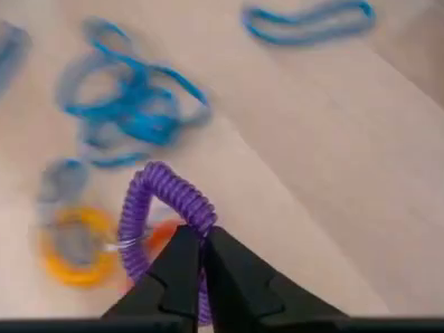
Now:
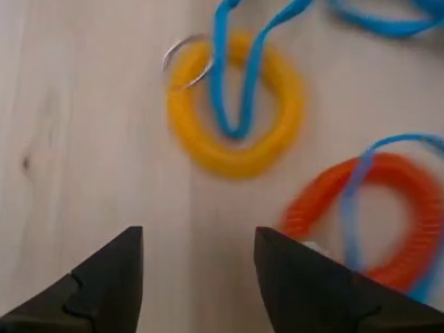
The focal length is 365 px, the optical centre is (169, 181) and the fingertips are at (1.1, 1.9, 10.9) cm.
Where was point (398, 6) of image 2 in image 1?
[127, 144]
